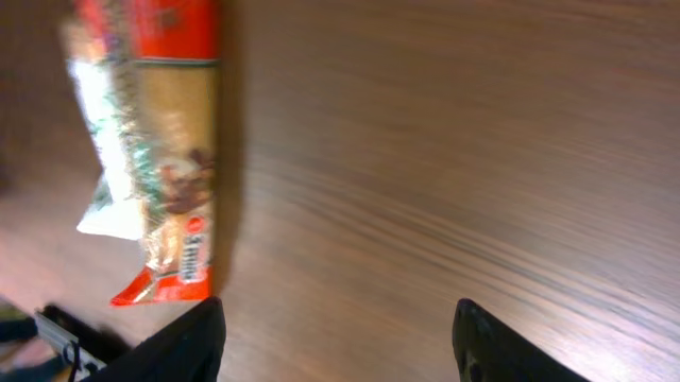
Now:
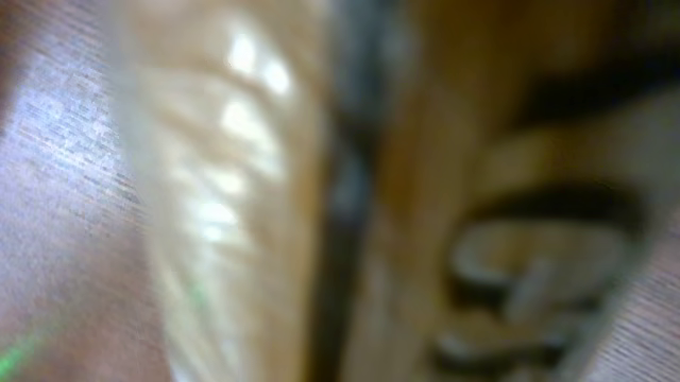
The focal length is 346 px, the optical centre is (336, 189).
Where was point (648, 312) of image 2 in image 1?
[349, 252]
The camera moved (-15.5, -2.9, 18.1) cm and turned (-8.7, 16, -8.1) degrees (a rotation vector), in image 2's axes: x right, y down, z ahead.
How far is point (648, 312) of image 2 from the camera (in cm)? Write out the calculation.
Same point in image 1: (349, 252)
Lens distortion: small
Without the rotation = (349, 252) rotated by (8.7, -16, 8.1) degrees = (246, 194)
Disparity in x = 246 - 648 = -402 px
Pixels from centre = 246 - 336 = -90 px
Depth = (focal length * move right - pixels from centre * move ahead) / disparity = (346 * (-15.5) - (-90) * 18.1) / (-402) = (-5363 - (-1629)) / (-402) = -3734 / (-402) = 9.3 cm
